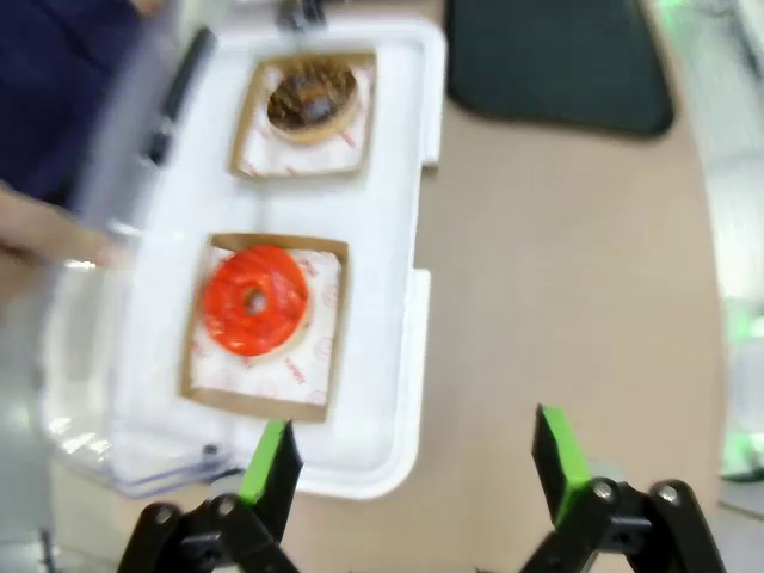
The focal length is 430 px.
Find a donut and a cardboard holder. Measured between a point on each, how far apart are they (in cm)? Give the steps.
Donut: pixel (256, 295), depth ≈ 34.5 cm
Cardboard holder: pixel (269, 408), depth ≈ 33.4 cm
Difference in the image plane ≈ 9.3 cm
Depth difference = 34.5 − 33.4 = 1.1 cm
Straight-line distance = √(difference in the image plane² + depth difference²) = √(9.3² + 1.1²) = 9.4 cm
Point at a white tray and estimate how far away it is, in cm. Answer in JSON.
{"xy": [359, 454], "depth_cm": 33.1}
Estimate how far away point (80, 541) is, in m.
0.343
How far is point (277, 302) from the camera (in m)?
0.331
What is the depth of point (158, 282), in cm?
38.9
